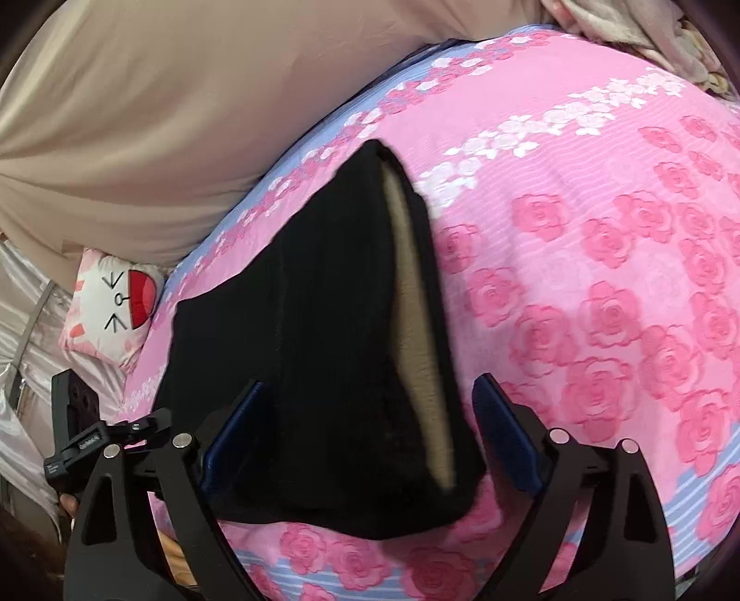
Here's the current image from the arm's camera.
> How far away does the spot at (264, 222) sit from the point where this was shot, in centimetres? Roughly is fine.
38 centimetres
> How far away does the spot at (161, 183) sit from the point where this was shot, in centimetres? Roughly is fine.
44 centimetres
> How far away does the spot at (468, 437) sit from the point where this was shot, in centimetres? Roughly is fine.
9 centimetres
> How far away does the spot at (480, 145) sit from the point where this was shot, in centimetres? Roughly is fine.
17 centimetres
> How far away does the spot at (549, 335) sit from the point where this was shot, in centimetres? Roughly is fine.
9 centimetres
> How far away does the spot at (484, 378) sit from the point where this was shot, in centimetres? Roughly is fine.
9 centimetres
